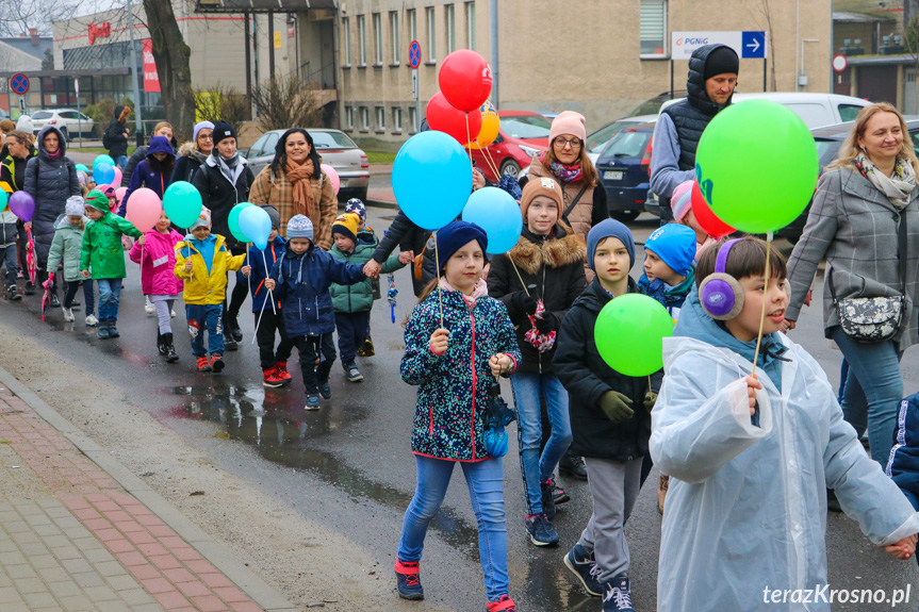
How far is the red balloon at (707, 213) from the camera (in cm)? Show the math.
Edges: (693, 181), (735, 231)
Actual size: about 31.6 cm
Size in pixels = sqrt((735 - 693)^2 + (231 - 181)^2) = 65 px
Focal length: about 1060 px
Depth = focal length * actual size / size in pixels = 1060 * 31.6 / 65 = 515.3 cm
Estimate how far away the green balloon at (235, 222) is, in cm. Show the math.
Edges: (241, 202), (239, 241)
Actual size: about 31.1 cm
Size in pixels = sqrt((241 - 239)^2 + (241 - 202)^2) = 39 px
Depth = focal length * actual size / size in pixels = 1060 * 31.1 / 39 = 845.3 cm
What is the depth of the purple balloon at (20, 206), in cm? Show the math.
Edges: (23, 190), (23, 221)
Actual size: about 34.7 cm
Size in pixels = 221 - 190 = 31 px
Depth = focal length * actual size / size in pixels = 1060 * 34.7 / 31 = 1186.5 cm
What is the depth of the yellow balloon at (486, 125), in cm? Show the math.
Edges: (489, 101), (474, 148)
Actual size: about 35.1 cm
Size in pixels = sqrt((489 - 474)^2 + (148 - 101)^2) = 49 px
Depth = focal length * actual size / size in pixels = 1060 * 35.1 / 49 = 759.3 cm
